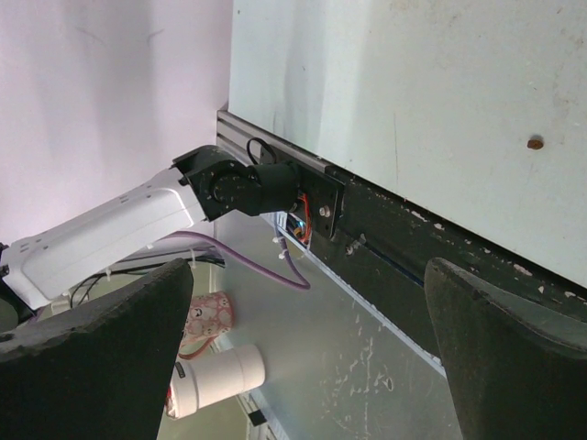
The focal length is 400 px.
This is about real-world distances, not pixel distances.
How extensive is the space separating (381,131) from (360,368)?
0.267 metres

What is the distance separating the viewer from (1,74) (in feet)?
1.908

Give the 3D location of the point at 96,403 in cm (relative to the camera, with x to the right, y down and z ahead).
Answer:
(-4.2, 4.0, 8.6)

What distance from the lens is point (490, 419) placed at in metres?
0.094

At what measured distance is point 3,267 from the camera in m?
0.380

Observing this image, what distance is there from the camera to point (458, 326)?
115mm

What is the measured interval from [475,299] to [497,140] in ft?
0.722

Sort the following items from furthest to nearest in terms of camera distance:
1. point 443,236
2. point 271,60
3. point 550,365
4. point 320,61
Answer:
1. point 271,60
2. point 320,61
3. point 443,236
4. point 550,365

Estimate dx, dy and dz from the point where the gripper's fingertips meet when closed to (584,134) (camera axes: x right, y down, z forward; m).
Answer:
(0.172, -0.070, 0.082)

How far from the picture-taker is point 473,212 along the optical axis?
30.5 cm

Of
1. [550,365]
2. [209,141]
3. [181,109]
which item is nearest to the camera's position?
[550,365]

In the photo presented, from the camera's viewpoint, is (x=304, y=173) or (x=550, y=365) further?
(x=304, y=173)

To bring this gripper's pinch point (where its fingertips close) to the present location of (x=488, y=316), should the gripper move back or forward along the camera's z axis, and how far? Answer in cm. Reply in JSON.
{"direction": "back", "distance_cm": 5.5}

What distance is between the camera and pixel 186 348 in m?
0.811

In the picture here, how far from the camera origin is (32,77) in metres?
0.601

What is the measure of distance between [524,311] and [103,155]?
2.384ft

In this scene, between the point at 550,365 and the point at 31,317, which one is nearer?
the point at 550,365

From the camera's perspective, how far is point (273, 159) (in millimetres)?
558

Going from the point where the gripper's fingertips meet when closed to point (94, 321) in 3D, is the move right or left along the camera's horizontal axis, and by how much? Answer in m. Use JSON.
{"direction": "left", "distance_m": 0.050}

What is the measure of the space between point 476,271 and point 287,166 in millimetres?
278

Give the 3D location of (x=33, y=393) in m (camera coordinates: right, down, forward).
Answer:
(-0.043, 0.029, 0.067)

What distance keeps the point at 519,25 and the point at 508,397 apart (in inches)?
10.42

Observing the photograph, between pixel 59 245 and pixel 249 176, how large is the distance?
0.666 feet

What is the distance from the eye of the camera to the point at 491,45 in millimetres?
276

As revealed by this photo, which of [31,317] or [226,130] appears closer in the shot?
[31,317]

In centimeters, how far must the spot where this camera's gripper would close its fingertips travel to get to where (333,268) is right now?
32.9

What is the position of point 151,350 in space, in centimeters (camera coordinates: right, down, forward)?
(-4.0, 3.7, 11.4)
